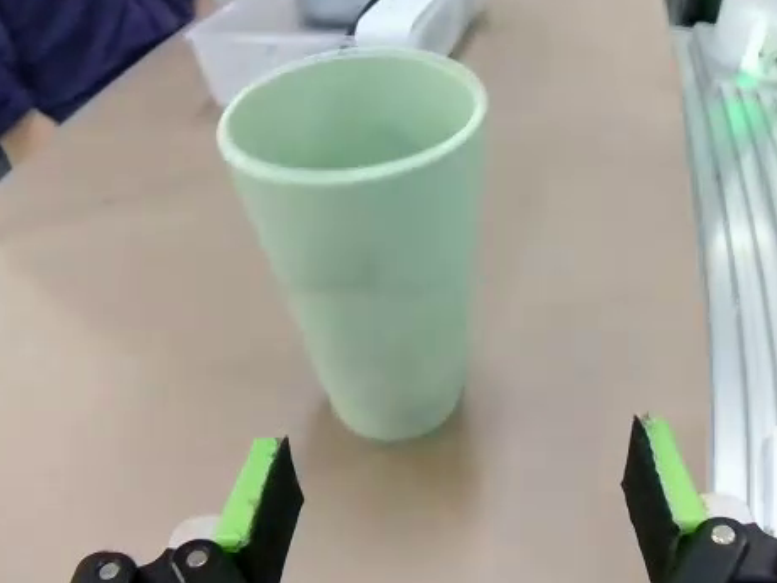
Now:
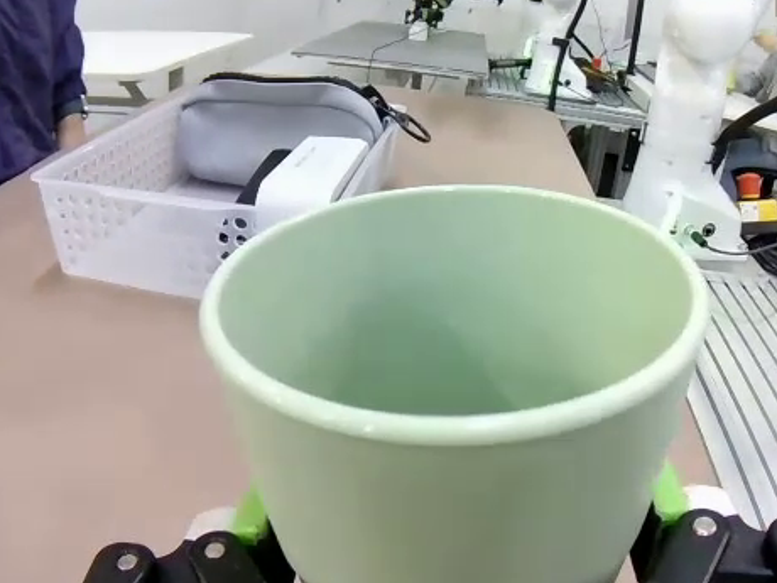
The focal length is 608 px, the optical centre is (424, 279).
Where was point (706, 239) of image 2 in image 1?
out of view
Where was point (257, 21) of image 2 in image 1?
out of view
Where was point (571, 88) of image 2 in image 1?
out of view
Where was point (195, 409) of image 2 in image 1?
hidden
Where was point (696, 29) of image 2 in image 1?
out of view
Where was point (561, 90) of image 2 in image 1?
out of view
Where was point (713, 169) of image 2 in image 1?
out of view
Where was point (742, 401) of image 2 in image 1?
out of view
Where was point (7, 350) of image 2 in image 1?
[177, 159]
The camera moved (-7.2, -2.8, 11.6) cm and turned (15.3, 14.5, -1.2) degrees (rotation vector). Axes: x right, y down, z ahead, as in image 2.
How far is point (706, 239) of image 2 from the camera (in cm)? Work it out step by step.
Same point in image 1: out of view, so can't triangulate
Depth ≈ 84.5 cm
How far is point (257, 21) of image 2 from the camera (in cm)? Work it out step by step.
Same point in image 1: out of view, so can't triangulate
Depth ≈ 336.7 cm
